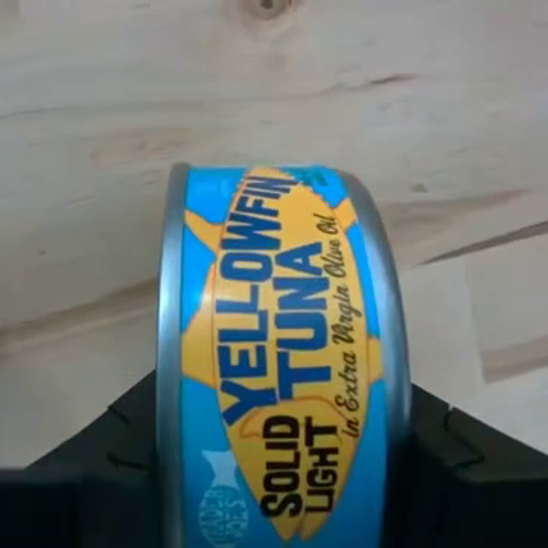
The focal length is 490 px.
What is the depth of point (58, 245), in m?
0.14
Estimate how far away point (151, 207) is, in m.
0.14
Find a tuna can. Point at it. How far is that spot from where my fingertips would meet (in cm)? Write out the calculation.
Where the fingertips would meet: at (266, 364), depth ≈ 11.0 cm
Tuna can: at (282, 366), depth ≈ 6.4 cm
Forward = object depth - fingertip depth = 6.4 - 11.0 = -4.6 cm
Right of the fingertips ≈ -0.2 cm
Down from the fingertips ≈ -0.8 cm
Total distance = √(forward² + right² + down²) = √((-4.6)² + (-0.2)² + (-0.8)²) = 4.7 cm
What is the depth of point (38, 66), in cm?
13.5
